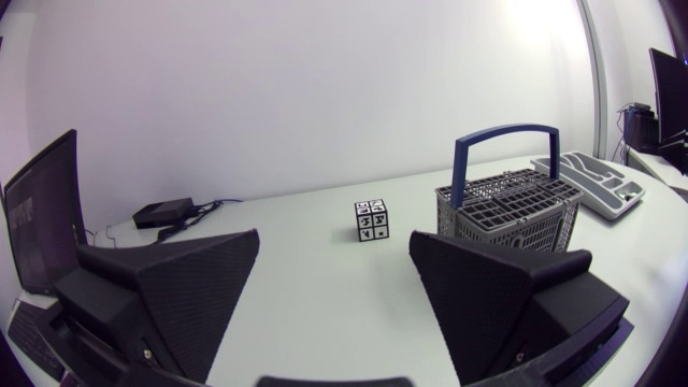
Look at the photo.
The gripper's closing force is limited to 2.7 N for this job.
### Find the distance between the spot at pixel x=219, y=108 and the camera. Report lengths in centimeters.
About 73.2 centimeters

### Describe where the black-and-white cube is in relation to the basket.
The cube is on the table next to the basket, to its left.

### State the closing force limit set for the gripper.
The gripper's closing force limit is 2.7 N.

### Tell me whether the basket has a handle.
Yes, it does.

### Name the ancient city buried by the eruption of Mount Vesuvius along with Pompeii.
Herculaneum

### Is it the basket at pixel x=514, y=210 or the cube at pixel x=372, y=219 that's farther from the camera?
The cube

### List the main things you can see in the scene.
Basket, patterned cube, monitors, keyboard, black box, cables, grey tray

